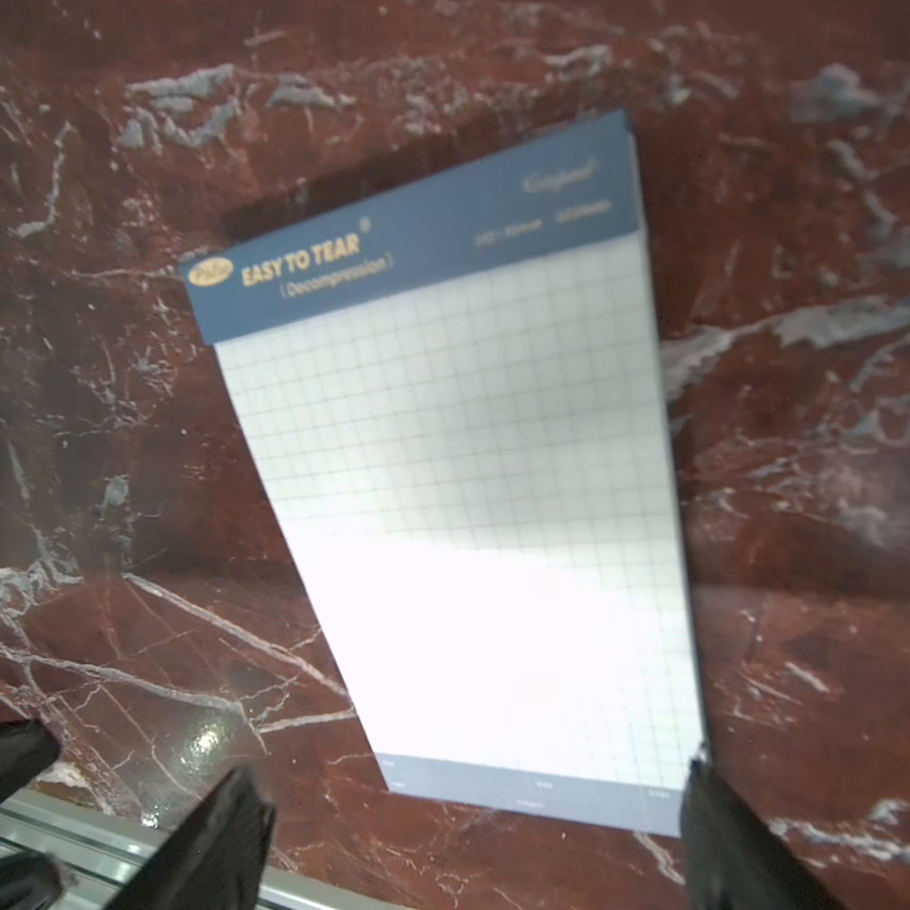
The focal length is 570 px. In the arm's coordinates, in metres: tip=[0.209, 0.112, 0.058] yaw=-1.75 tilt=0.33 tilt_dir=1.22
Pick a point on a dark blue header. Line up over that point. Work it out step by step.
Dark blue header: pixel (549, 195)
Where the gripper would land: (524, 643)
Error right in the image ≈ 0.002 m
Error up in the image ≈ 0.087 m
Image right, in the arm's axes = (cos(yaw), sin(yaw)) = (cos(-1.75), sin(-1.75)) = (-0.178, -0.984)
Image up, in the arm's axes = (-sin(yaw), cos(yaw)) = (0.984, -0.178)
Move = error right · image right + error up · image up = 0.002 · (-0.178, -0.984) + 0.087 · (0.984, -0.178) = (0.085, -0.017) m
Target = tip + move = (0.209, 0.112) + (0.085, -0.017) = (0.294, 0.095) m
Distance to move = √(0.085² + (-0.017)²) = 0.087 m
Lined up to begin with (within 0.02 m)? 0.087 ≥ 0.02, so no
